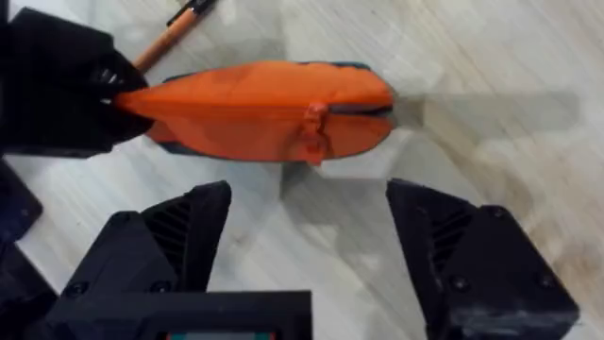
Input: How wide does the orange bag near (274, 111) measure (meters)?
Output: 0.081 meters.
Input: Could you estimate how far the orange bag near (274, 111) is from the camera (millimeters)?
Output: 233 millimeters.
